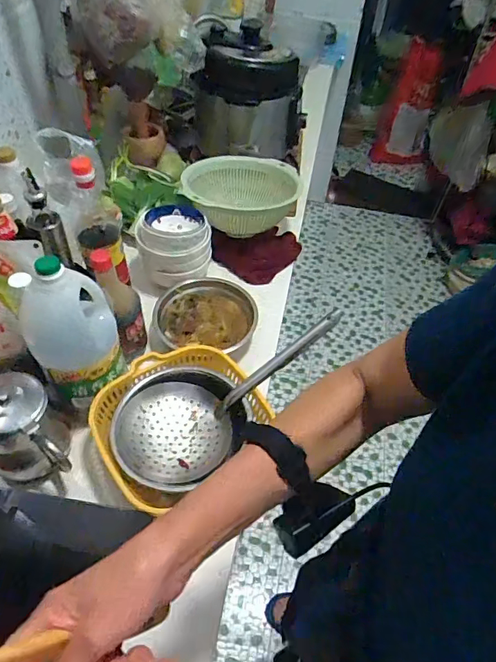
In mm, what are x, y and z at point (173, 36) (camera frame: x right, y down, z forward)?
(-150, -593, 916)

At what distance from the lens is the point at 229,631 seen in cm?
131.1

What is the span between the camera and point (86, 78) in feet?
3.490

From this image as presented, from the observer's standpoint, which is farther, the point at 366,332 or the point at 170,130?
the point at 366,332

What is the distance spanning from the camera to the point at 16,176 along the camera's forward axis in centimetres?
81.0

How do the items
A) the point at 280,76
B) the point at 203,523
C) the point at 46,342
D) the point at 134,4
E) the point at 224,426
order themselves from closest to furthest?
the point at 203,523
the point at 46,342
the point at 224,426
the point at 134,4
the point at 280,76

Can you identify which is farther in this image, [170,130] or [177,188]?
[170,130]

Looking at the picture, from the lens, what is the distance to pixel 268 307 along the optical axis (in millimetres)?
1016

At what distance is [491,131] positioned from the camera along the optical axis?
2.125 m

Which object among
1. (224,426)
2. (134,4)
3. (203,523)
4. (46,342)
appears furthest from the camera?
(134,4)

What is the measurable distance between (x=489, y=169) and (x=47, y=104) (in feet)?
6.454

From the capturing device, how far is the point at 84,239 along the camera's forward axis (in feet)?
2.740

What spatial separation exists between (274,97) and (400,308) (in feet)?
4.842

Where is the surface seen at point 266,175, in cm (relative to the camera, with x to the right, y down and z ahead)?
(4.6, -38.3, 111.7)

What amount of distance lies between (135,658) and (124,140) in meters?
1.134

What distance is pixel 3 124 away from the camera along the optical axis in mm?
925

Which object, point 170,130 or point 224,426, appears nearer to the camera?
point 224,426

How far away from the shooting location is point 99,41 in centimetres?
94.6

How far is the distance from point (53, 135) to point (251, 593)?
4.348 feet

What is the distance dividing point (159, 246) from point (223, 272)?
0.180 metres

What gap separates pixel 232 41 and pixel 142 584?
1.135 metres

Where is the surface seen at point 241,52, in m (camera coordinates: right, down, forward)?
(-0.014, -0.646, 1.053)

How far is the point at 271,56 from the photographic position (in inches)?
42.14
